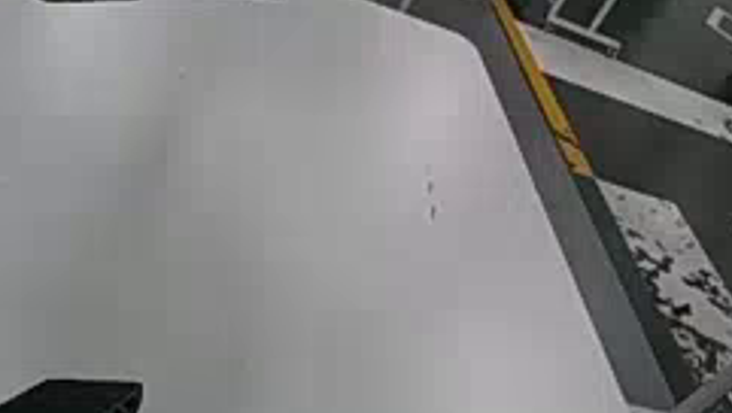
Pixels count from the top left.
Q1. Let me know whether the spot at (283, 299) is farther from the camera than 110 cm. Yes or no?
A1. no

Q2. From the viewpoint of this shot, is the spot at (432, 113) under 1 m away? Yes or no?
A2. yes

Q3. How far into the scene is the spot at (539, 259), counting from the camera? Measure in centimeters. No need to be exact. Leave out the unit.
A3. 61

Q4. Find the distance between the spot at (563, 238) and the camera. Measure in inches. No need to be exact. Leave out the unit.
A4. 81

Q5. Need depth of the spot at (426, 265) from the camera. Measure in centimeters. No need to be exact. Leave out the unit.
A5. 54

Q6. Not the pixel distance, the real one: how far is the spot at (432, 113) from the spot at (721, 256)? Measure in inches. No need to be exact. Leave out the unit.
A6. 82

